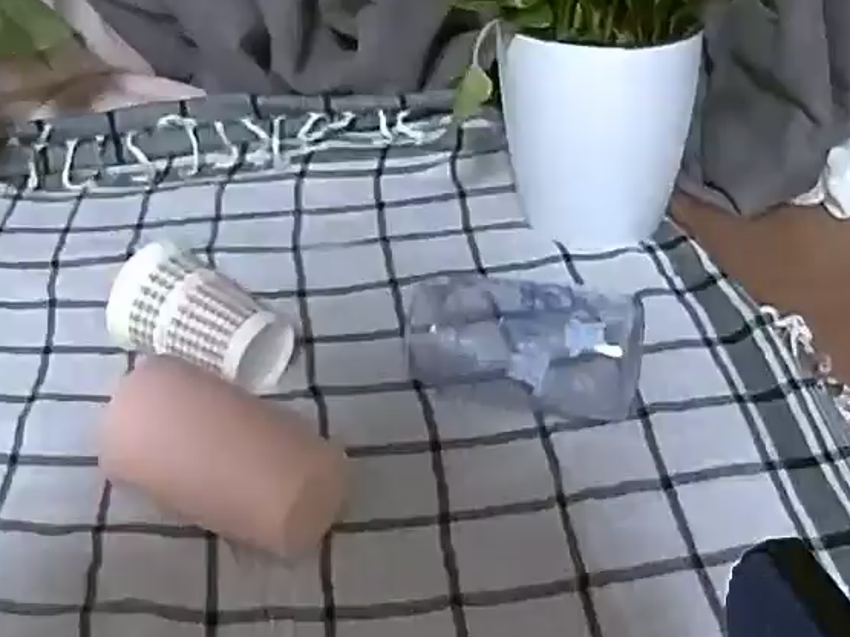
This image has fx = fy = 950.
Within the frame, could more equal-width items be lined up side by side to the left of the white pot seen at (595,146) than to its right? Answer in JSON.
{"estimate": "yes"}
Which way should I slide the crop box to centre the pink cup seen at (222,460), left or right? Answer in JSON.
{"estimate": "left"}
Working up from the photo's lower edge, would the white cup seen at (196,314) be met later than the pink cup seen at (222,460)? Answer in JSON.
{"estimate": "yes"}
